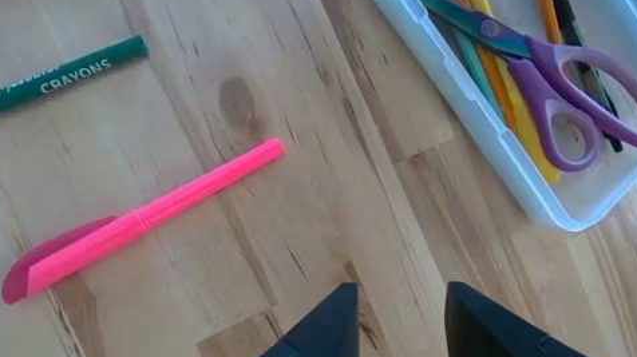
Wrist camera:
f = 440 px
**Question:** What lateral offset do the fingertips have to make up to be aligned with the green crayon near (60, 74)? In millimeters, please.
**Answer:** left: 148

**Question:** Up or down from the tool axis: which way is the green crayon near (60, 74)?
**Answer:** up

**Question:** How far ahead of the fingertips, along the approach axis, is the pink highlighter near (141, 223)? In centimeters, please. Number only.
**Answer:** 9.0

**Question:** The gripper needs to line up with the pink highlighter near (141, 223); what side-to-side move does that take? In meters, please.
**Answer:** left: 0.111

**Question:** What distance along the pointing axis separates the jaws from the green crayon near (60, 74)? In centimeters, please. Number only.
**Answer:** 11.2

